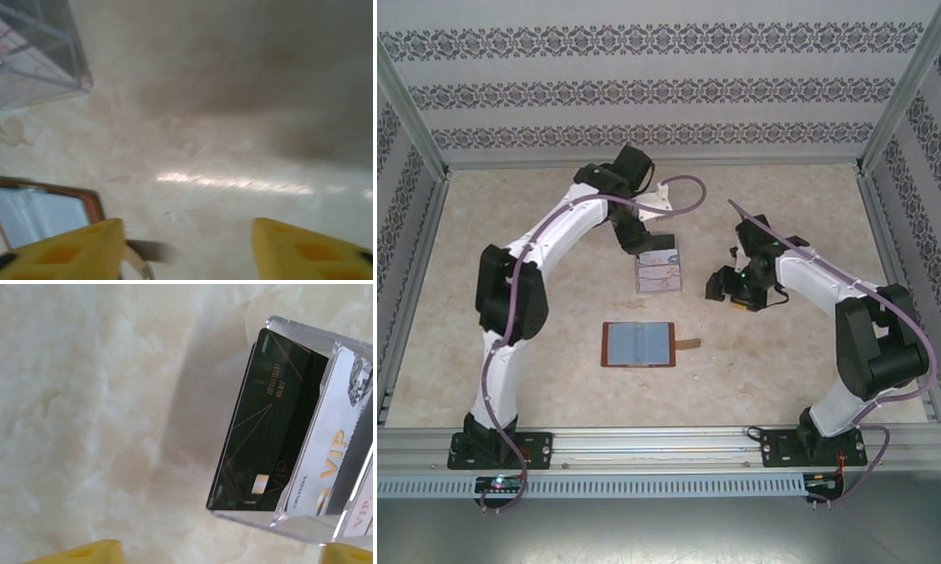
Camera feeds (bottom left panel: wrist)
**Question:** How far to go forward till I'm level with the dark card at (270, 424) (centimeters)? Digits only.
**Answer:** 6.4

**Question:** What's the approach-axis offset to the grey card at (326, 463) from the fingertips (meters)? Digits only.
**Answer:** 0.061

